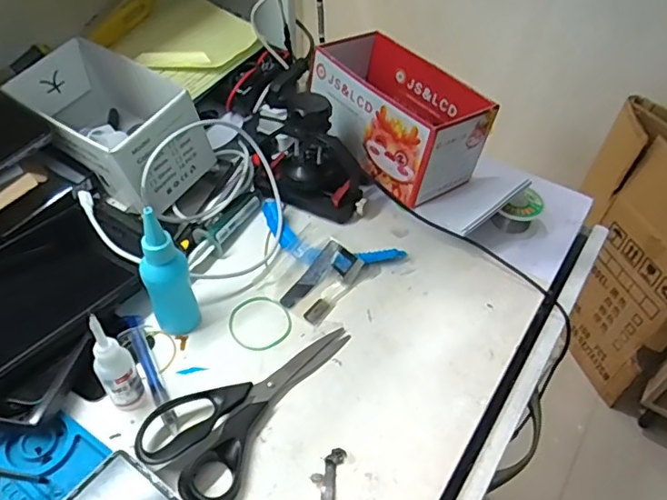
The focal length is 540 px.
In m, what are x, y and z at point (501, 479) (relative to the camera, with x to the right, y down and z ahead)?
(0.141, 0.193, 0.459)

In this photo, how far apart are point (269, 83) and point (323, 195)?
0.145m

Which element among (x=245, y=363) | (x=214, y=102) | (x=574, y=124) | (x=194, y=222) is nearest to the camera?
(x=245, y=363)

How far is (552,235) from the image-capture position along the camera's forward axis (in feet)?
1.798

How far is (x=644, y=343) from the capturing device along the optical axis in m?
1.095

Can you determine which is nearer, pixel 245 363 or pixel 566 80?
pixel 245 363

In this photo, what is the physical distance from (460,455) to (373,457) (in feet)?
0.204

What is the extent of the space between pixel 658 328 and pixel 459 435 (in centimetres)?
85.4

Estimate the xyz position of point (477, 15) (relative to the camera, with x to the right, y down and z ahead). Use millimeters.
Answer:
(348, -567, 1315)

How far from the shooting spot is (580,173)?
146.2 centimetres

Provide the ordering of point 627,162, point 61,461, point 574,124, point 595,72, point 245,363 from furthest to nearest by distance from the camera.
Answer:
point 574,124
point 595,72
point 627,162
point 245,363
point 61,461

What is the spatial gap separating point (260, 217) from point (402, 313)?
0.569ft

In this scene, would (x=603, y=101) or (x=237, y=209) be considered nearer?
(x=237, y=209)

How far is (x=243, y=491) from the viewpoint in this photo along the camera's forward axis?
36.7 cm

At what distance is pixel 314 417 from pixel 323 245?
0.161 m

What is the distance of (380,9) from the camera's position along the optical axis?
150.1cm

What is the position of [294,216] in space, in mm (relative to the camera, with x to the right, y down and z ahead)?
(-40, -34, 558)

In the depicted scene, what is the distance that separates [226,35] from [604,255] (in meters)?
0.945

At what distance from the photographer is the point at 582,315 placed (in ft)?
4.156

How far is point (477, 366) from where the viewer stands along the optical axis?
0.436m

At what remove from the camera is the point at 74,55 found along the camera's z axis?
574mm

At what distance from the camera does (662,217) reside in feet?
3.356
